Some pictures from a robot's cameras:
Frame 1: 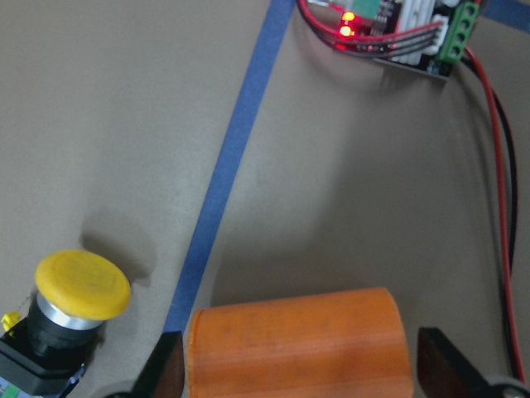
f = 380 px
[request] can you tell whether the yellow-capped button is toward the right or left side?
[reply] Left
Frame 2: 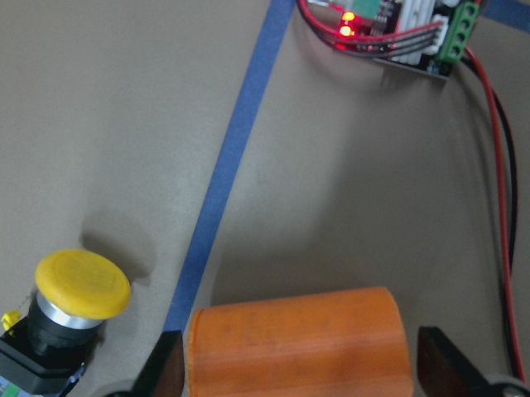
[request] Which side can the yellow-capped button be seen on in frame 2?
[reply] Left
